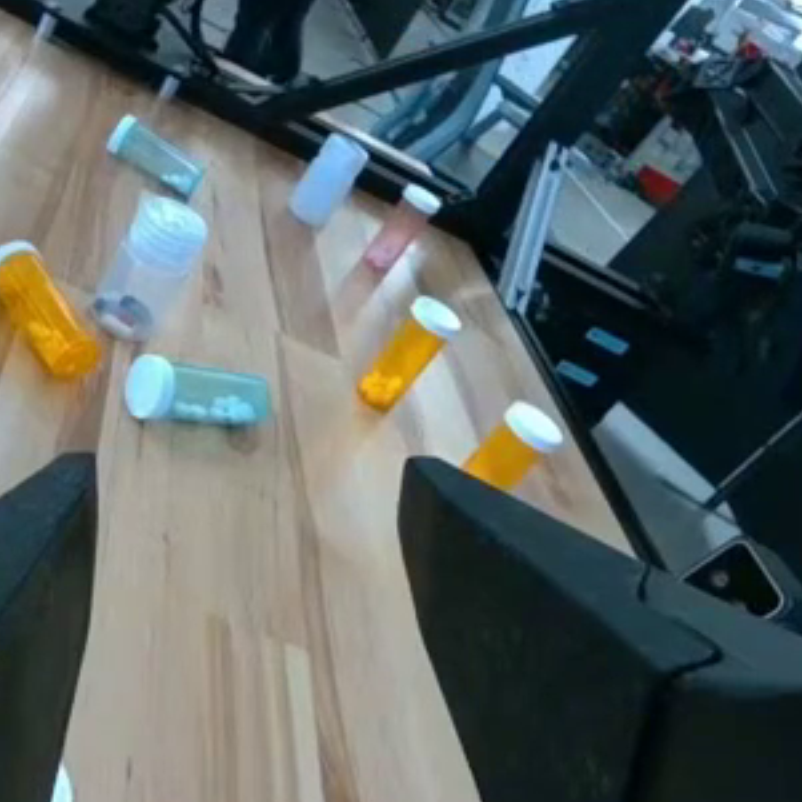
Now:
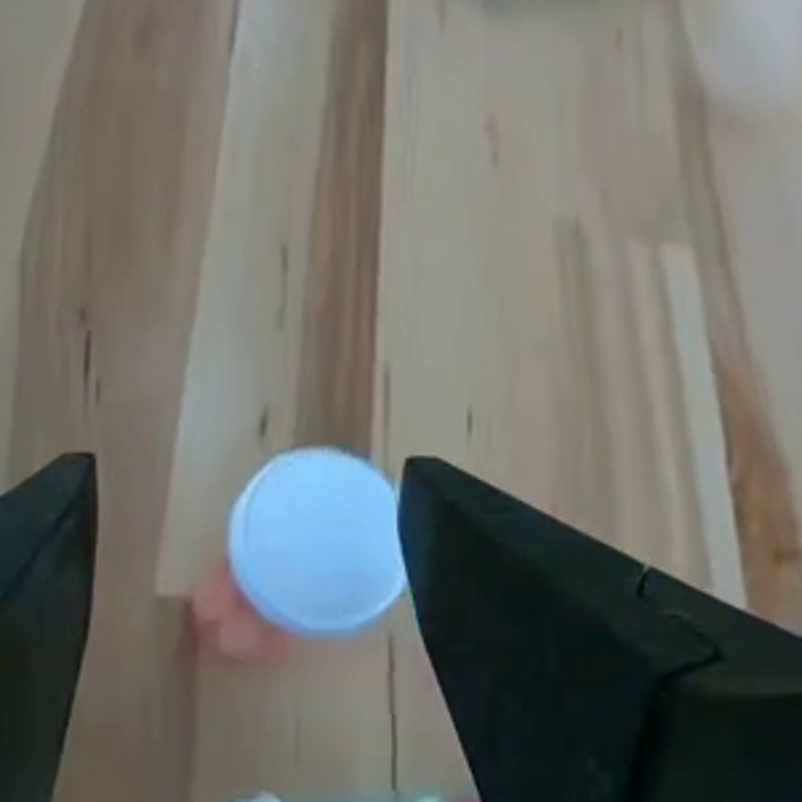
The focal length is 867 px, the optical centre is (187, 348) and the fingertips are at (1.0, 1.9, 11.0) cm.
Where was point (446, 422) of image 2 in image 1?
[110, 767]
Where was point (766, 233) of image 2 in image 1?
[358, 645]
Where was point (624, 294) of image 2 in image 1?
[256, 679]
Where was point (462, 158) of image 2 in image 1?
[143, 557]
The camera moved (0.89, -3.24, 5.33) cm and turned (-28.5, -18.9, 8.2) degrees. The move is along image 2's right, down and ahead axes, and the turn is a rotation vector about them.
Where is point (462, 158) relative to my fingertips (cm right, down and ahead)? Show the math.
In image 1: (143, 557)
Lens distortion: small
Corrected for the turn = (143, 557) rotated by (28.5, 18.9, -8.2) degrees = (441, 96)
Shift in y = 96 − 158 = -62 px
Pixels from centre = 96 − 348 = -252 px
Depth = (focal length × move down − pixels from centre × move ahead) / shift = (867 × (-3.24) − (-252) × 5.33) / (-62) = (-2809.08 − (-1343.16)) / (-62) = -1465.92 / (-62) = 23.6 cm
Right of the camera = (x − centre x) × depth / focal length = (462 − 187) × 23.6 / 867 = 7.5 cm
Down from the camera = (y − centre y) × depth / focal length = (158 − 348) × 23.6 / 867 = -5.2 cm
From the fingertips = (right, down, depth) − fingertips = (7.5, -5.2, 23.6) − (1.0, 1.9, 11.0) = (6.5, -7.1, 12.6) cm
Between the fingers? no
